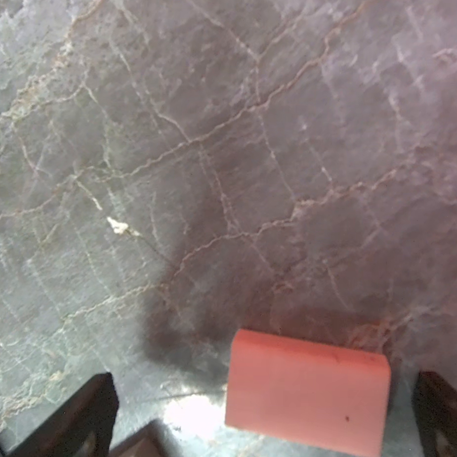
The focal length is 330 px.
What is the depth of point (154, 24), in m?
0.102
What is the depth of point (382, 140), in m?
0.094
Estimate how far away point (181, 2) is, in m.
0.100
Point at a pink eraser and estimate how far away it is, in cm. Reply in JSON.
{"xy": [306, 392], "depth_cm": 9.4}
